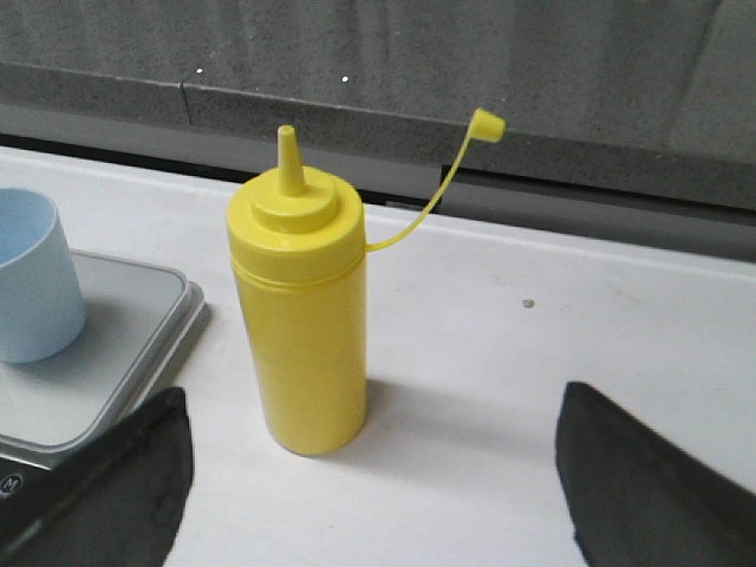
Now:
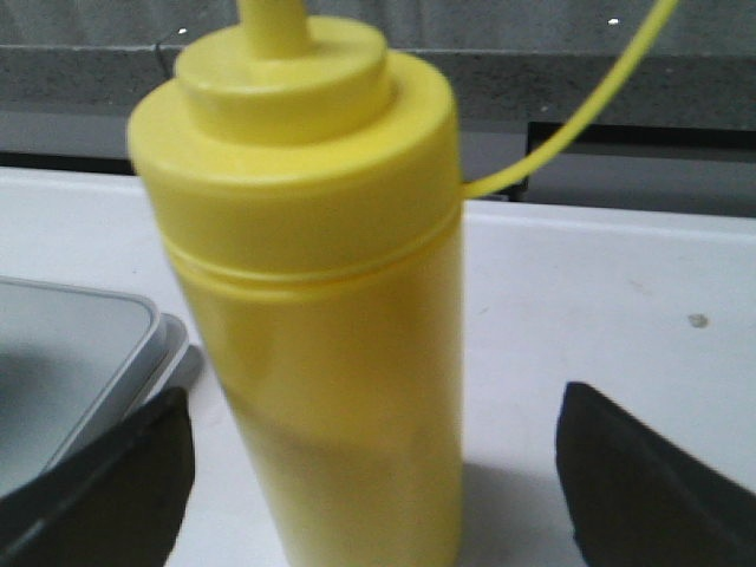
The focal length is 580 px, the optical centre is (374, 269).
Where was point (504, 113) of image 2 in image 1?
[424, 157]
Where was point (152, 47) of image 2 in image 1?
[178, 85]
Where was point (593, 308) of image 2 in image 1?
[467, 293]
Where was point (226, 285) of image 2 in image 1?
[263, 283]
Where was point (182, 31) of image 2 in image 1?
[199, 70]
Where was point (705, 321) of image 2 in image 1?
[533, 304]
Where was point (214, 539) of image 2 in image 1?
[224, 414]
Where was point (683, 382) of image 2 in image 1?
[509, 341]
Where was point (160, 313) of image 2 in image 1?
[188, 282]
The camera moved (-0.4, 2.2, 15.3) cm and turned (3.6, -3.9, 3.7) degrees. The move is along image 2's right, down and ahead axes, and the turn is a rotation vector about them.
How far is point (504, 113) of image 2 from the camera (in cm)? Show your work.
In image 1: (424, 157)
Lens distortion: small
Corrected for the turn = (424, 157) rotated by (-3.6, 3.9, -3.7) degrees = (457, 189)
Shift in y = 189 - 113 = 76 px
Pixels from centre = 189 - 269 = -80 px
Depth = (focal length · move down - pixels from centre · move ahead) / shift = (580 · 2.2 - (-80) · 15.3) / 76 = (1276 - (-1224)) / 76 = 2500 / 76 = 32.9 cm
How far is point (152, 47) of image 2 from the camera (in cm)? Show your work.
In image 1: (178, 85)
Lens distortion: small
Corrected for the turn = (178, 85) rotated by (-3.6, 3.9, -3.7) degrees = (214, 139)
Shift in y = 139 - 47 = 92 px
Pixels from centre = 139 - 269 = -130 px
Depth = (focal length · move down - pixels from centre · move ahead) / shift = (580 · 2.2 - (-130) · 15.3) / 92 = (1276 - (-1989)) / 92 = 3265 / 92 = 35.5 cm
